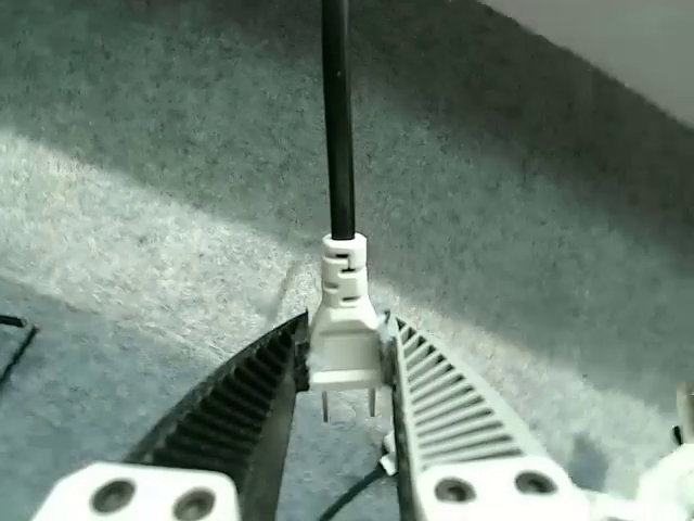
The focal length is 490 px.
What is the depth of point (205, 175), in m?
0.293
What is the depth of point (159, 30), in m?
0.298
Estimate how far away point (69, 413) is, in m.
0.256
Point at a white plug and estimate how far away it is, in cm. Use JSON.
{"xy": [345, 322], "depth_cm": 11.9}
